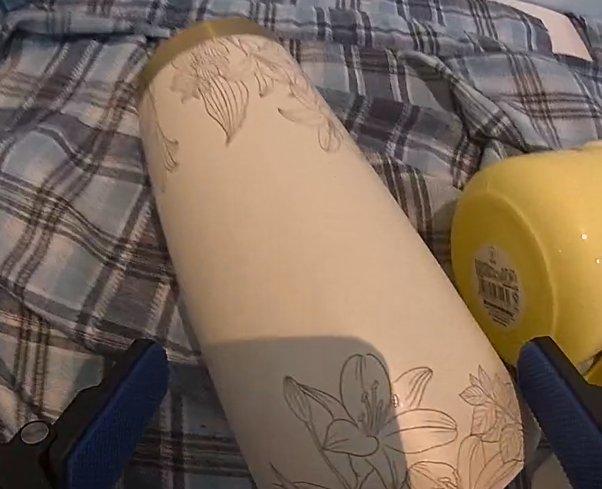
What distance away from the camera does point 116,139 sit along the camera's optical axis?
0.621 feet

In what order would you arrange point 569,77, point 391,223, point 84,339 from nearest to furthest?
point 391,223 → point 84,339 → point 569,77

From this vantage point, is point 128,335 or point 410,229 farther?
point 128,335

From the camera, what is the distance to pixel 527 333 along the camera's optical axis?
0.129m

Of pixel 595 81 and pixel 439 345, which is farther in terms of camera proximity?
pixel 595 81

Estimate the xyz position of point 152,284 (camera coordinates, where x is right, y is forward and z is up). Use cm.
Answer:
(-6.1, 16.6, -1.7)

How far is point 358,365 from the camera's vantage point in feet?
0.293

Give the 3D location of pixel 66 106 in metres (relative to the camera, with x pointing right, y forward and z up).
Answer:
(-0.127, 0.194, 0.070)

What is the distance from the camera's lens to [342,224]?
10.6cm

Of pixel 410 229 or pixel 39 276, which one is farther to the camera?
pixel 39 276

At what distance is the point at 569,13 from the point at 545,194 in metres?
0.308

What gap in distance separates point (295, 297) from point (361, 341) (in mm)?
18

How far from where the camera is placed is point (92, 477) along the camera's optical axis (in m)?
0.071

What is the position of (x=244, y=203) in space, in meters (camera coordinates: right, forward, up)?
(-0.015, 0.109, 0.011)

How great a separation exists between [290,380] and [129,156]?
142 mm

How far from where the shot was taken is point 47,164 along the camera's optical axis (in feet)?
0.550

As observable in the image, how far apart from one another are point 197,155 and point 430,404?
3.52 inches

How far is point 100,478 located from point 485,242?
139mm

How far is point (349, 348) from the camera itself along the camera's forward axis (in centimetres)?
9.1

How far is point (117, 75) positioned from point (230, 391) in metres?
0.181

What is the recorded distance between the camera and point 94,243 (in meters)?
0.165

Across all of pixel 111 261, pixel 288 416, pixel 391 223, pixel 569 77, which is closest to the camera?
pixel 288 416

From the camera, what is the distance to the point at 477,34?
0.250 m
